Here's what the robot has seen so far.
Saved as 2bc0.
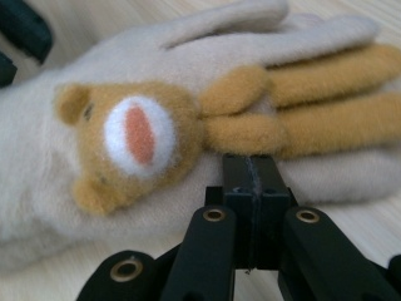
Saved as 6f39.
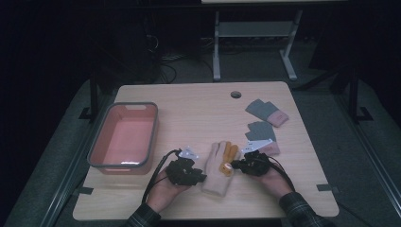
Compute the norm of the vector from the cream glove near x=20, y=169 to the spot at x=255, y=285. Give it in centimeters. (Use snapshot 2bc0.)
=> ~8.9 cm
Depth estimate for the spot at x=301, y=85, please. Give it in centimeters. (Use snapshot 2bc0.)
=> ~10.4 cm
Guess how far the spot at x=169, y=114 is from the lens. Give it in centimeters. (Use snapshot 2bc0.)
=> ~8.5 cm
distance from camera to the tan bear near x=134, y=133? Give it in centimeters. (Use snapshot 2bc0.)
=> ~7.9 cm
